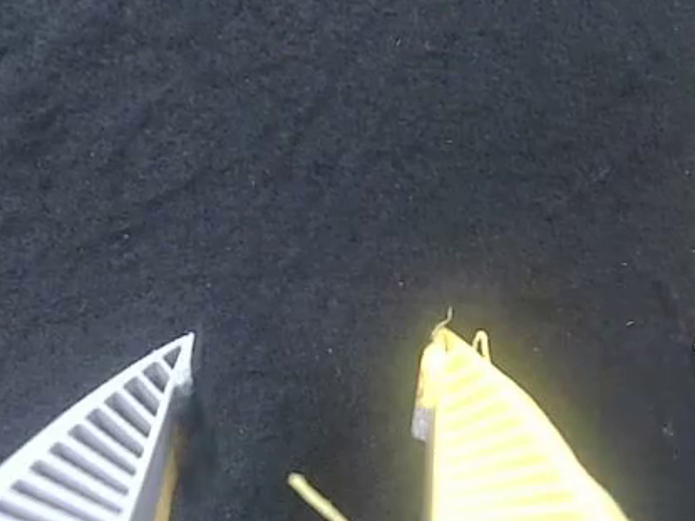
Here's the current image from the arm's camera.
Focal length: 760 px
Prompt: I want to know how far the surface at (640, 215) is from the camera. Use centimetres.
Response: 22.8 cm.

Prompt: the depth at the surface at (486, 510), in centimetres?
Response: 9.4 cm.

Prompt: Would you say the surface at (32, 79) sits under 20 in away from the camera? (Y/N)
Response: Y.

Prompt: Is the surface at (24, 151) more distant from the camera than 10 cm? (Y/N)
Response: Y.

